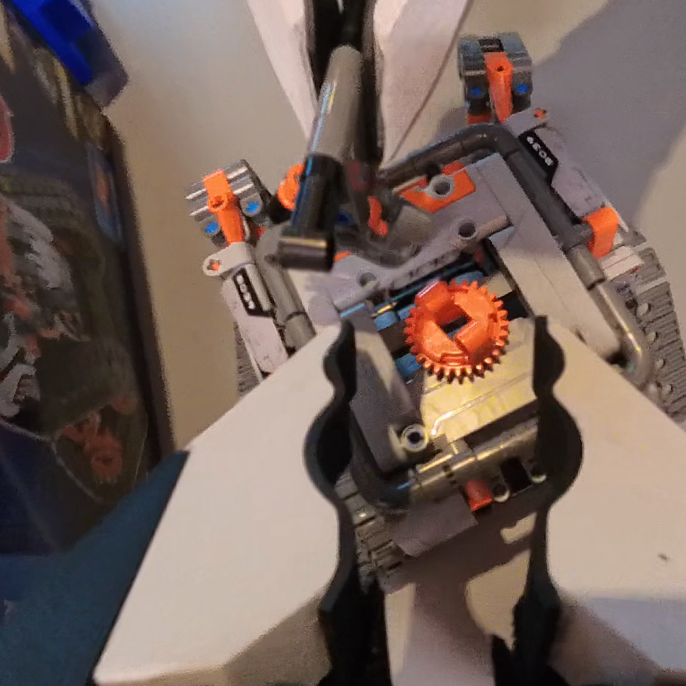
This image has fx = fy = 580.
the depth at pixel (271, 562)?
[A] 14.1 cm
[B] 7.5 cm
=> [B]
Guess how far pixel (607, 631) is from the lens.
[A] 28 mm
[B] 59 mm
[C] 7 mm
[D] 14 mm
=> [B]
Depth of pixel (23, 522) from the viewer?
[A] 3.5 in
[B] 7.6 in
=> [B]
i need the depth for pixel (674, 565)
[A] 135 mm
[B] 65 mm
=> [B]
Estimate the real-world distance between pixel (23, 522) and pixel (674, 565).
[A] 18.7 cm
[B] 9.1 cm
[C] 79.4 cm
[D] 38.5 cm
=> [A]
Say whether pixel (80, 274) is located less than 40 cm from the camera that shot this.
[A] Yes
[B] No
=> [A]
